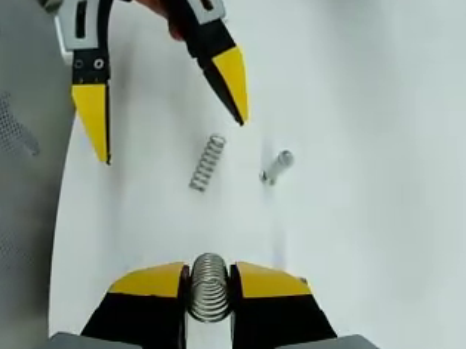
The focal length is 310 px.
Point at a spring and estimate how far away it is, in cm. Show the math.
Location: (213, 148)
Edges: (195, 189), (219, 135)
Span in the image = sqrt((219 - 195)**2 + (189 - 135)**2) = 59 px
Physical span ~ 5.5 cm
Depth = focal length * physical span / span in the image = 310 * 5.5 / 59 = 28.9 cm
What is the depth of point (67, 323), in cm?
22.0
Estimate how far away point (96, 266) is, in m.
0.243
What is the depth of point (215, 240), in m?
0.258
